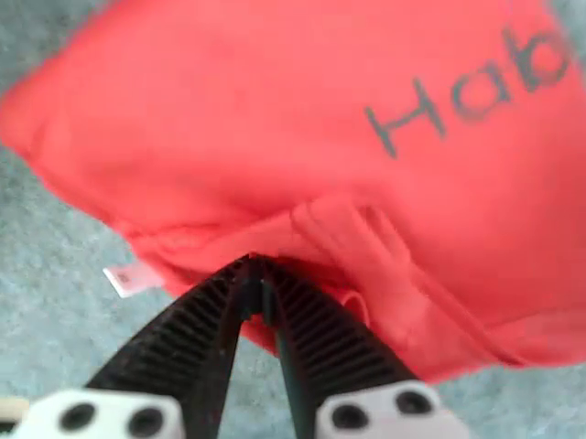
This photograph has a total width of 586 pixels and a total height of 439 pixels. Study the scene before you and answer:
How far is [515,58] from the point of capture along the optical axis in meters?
0.13

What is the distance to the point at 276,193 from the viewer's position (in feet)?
0.48

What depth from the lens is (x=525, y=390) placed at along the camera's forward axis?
20.5 centimetres

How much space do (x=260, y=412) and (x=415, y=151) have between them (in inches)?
6.46

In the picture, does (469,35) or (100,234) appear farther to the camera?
(100,234)

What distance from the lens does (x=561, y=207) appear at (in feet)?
0.48

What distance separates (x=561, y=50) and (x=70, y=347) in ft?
0.80

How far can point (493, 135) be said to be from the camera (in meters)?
0.14

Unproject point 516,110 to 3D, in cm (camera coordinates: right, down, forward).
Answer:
(7.4, -3.4, 13.6)

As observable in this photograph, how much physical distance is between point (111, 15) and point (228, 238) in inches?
3.24

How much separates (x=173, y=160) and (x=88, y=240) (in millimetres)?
65

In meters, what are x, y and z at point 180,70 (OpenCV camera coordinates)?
(-0.035, -0.047, 0.136)

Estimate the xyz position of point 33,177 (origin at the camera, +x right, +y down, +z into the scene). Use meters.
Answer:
(-0.101, -0.014, 0.166)

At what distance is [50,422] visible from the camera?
70mm

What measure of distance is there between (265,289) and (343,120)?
6.2cm

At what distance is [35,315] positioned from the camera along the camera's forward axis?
202 millimetres

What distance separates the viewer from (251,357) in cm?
20.6

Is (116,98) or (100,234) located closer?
(116,98)

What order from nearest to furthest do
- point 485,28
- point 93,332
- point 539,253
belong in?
1. point 485,28
2. point 539,253
3. point 93,332

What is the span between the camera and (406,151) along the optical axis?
143 millimetres

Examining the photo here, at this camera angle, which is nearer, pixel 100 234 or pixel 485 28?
pixel 485 28

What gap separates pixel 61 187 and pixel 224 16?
0.08 meters

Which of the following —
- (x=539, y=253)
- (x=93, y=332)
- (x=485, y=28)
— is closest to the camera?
(x=485, y=28)
